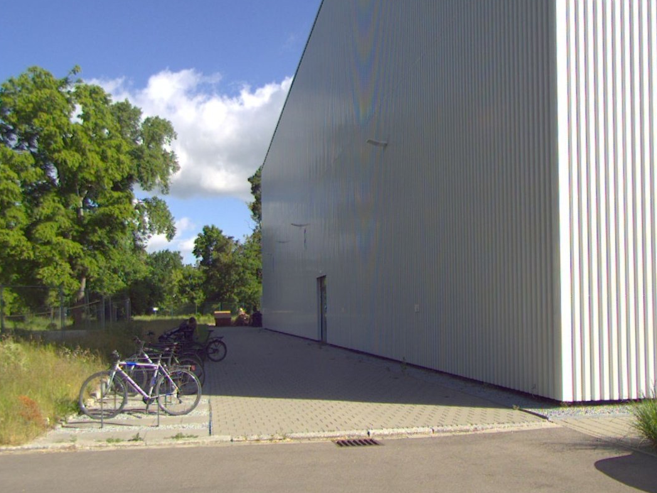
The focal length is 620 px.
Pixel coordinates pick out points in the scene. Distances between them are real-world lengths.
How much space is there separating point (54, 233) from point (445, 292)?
3491 centimetres

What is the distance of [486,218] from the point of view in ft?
37.2

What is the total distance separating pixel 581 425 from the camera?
7.69 m

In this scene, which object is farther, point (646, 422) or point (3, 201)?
point (3, 201)

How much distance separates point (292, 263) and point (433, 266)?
889 inches

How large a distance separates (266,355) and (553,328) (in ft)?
39.8

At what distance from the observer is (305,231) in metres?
31.2

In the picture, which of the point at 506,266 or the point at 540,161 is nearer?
the point at 540,161

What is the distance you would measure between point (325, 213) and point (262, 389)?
15.2 m

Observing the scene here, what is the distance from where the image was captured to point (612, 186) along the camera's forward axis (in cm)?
945

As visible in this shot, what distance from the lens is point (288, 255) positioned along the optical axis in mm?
37417

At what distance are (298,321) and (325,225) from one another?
914cm

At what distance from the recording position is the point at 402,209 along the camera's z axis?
16072 mm

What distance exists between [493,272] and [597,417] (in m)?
3.42

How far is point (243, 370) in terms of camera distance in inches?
600

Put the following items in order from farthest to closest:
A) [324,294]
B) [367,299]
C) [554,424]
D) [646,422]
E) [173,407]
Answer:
[324,294] → [367,299] → [173,407] → [554,424] → [646,422]

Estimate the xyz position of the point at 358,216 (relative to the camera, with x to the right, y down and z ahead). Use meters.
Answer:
(0.98, -0.92, 20.60)

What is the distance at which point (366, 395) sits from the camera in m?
10.5

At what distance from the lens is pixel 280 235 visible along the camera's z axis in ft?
135

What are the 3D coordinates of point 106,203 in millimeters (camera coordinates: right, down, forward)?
(-15377, -2805, 42792)

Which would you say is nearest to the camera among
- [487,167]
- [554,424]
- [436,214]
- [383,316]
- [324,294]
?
[554,424]

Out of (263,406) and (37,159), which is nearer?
(263,406)

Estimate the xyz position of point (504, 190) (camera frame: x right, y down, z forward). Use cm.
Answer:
(300, -90, 1076)
